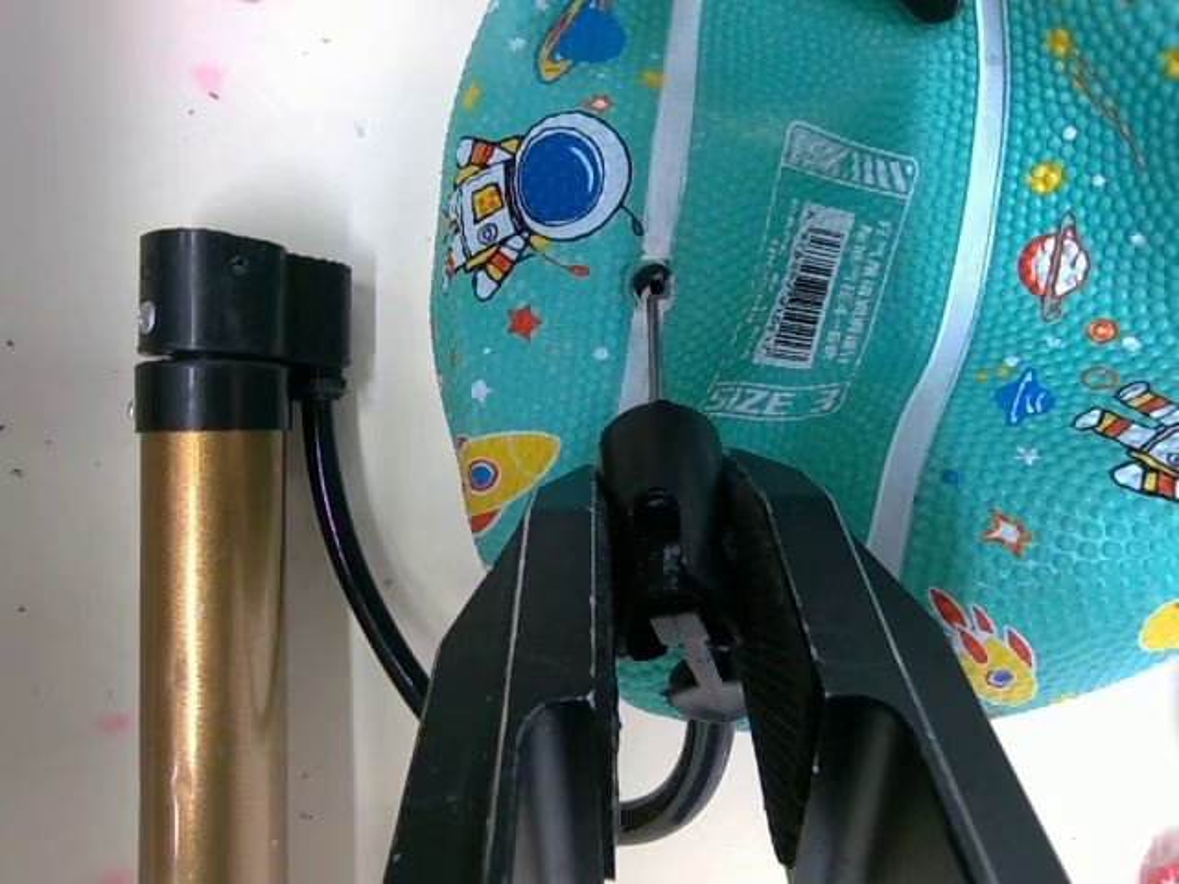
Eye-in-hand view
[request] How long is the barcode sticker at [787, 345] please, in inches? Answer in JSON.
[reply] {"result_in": 1.1}
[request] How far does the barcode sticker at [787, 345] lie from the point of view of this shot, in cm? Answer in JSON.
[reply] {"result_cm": 12.5}
